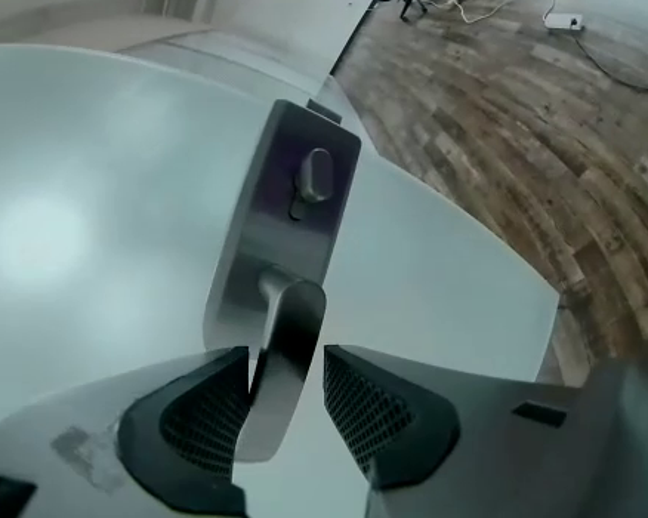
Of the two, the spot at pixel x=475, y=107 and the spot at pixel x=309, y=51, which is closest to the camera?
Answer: spot at pixel x=475, y=107
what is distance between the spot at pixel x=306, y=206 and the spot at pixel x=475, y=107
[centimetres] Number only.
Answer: 158.2
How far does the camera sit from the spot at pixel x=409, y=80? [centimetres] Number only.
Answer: 162.4
